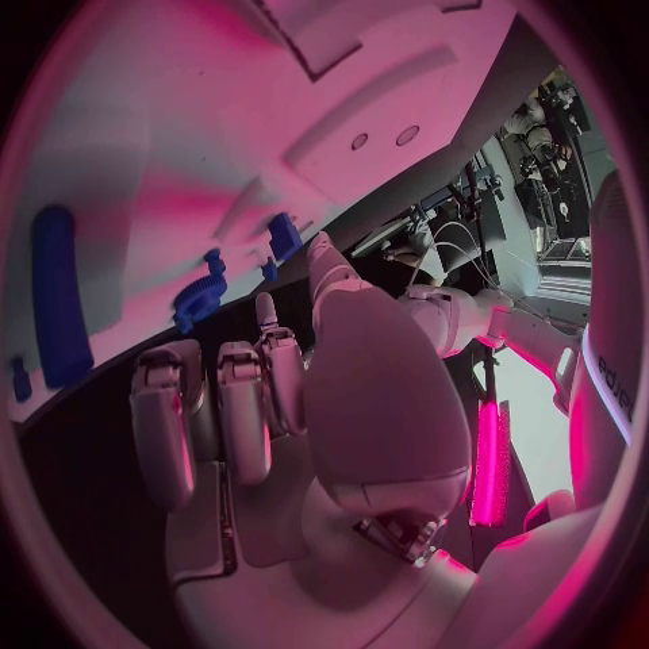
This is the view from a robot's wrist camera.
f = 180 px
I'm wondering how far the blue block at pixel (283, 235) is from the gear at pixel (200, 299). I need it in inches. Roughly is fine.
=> 4 in.
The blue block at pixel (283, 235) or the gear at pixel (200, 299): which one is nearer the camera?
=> The blue block.
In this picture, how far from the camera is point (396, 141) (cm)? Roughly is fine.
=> 11 cm.
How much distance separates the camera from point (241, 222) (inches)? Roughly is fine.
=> 4 in.
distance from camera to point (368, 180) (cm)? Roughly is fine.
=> 16 cm.
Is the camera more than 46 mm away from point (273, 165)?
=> Yes.
